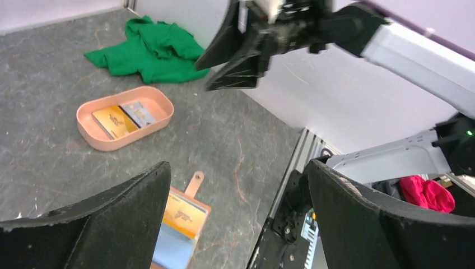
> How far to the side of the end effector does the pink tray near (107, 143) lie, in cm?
Left 24.3 cm
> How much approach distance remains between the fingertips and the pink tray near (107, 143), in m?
0.190 m
